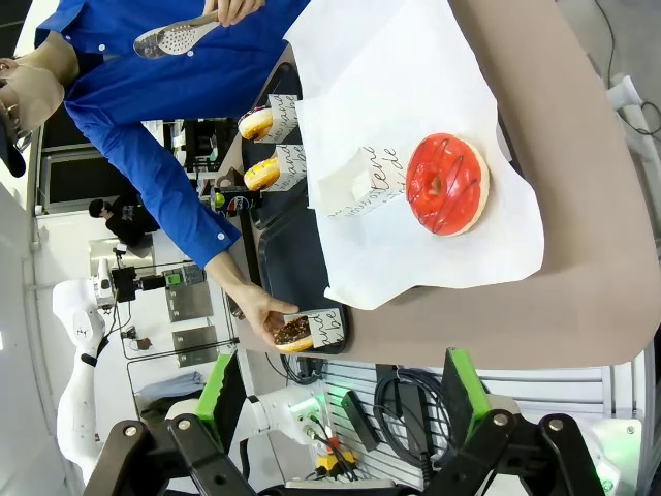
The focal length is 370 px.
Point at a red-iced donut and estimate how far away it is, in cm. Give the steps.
Pixel: (446, 185)
Edges: (447, 134), (447, 236)
Size in pixels = 236 - 134 = 102 px
Real size ≈ 9.2 cm
Depth = focal length * real size / size in pixels = 370 * 9.2 / 102 = 33.4 cm
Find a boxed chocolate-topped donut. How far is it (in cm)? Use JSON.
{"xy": [294, 331], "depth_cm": 61.3}
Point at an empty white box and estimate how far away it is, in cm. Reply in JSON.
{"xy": [356, 179], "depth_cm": 41.5}
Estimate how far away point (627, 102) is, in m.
0.259
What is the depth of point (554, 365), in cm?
27.8
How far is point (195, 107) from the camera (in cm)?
77.5
